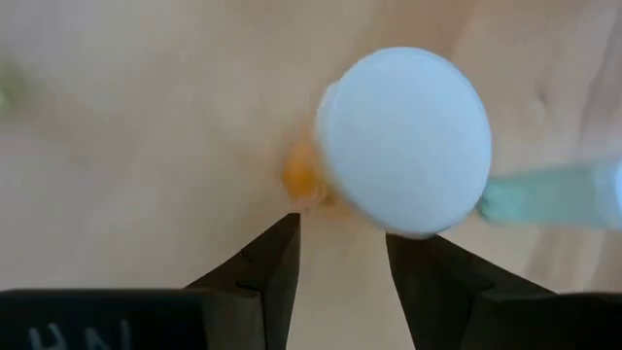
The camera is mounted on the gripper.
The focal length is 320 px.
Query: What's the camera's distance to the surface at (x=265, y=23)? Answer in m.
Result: About 0.137 m
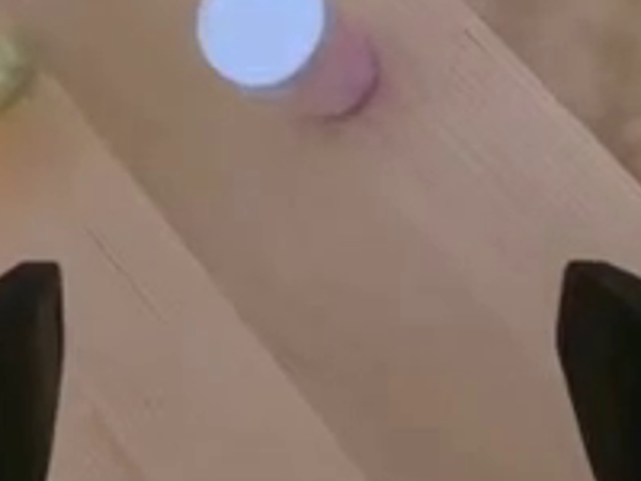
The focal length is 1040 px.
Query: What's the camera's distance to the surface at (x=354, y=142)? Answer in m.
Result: About 0.258 m
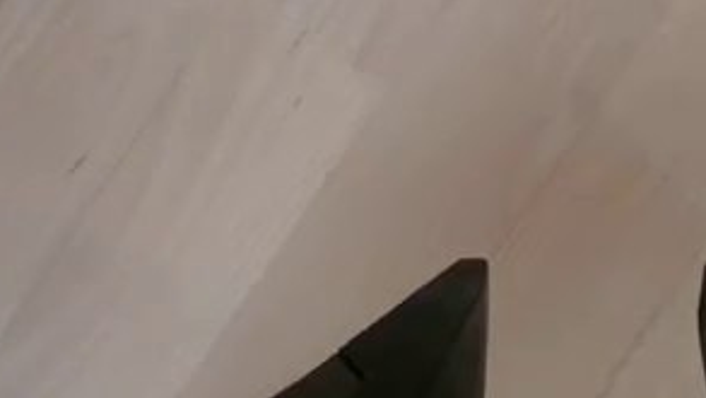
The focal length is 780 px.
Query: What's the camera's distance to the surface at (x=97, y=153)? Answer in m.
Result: About 0.224 m
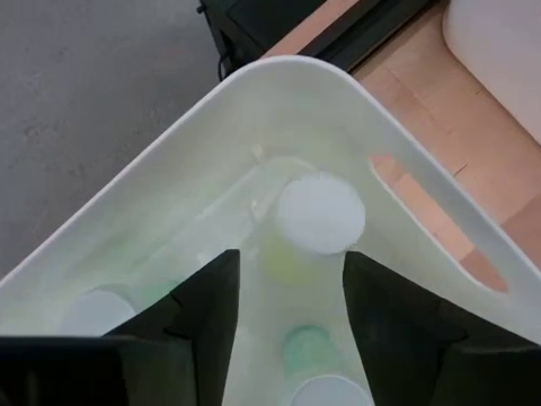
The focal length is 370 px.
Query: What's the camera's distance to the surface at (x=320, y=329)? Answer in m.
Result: About 0.169 m
